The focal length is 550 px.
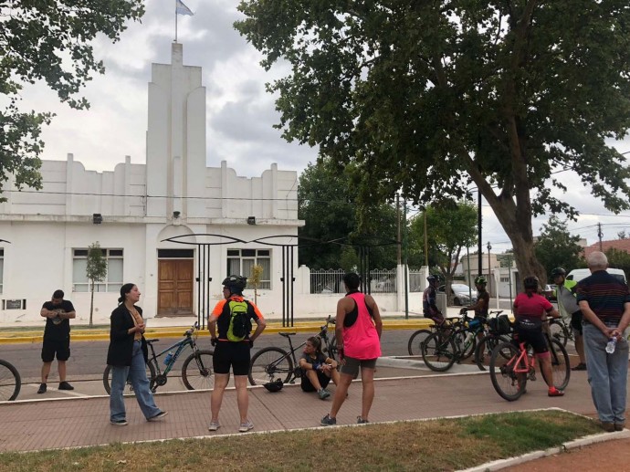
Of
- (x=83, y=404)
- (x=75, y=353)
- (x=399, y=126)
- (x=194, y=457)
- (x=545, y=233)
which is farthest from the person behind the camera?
(x=545, y=233)

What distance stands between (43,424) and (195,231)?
19.0 m

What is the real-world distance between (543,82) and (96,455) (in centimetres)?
1039

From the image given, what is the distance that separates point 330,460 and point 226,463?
913mm

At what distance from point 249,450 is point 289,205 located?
2171 centimetres

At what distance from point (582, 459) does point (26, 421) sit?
6.34 meters

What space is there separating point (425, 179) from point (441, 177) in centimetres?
84

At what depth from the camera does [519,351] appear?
7.89m

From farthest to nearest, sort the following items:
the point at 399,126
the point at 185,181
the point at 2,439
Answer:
the point at 185,181, the point at 399,126, the point at 2,439

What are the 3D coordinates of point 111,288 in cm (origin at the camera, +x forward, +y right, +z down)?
(2453, -909, 233)

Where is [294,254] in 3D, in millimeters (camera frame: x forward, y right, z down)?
(26953, -1010, 898)

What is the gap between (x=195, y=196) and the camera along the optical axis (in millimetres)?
25219

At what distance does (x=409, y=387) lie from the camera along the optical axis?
871 cm

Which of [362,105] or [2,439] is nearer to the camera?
[2,439]

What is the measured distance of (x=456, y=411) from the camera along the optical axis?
7.05 meters

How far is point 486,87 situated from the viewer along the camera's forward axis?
11.2 meters

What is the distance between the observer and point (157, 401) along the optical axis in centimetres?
779

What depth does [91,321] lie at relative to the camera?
2162 cm

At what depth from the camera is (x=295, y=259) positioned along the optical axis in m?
26.7

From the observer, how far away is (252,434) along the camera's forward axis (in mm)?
5758

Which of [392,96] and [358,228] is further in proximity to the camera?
[358,228]

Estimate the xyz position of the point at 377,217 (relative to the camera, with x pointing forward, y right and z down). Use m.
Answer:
(14.01, 1.60, -0.47)

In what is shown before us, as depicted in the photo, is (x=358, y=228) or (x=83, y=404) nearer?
(x=83, y=404)
